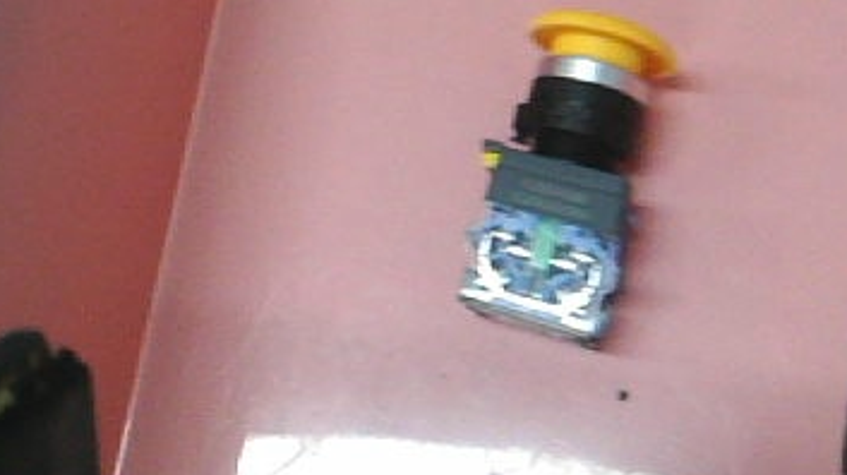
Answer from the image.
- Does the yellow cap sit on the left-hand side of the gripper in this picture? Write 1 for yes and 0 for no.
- 0
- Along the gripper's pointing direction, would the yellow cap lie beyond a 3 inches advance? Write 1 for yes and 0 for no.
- 1
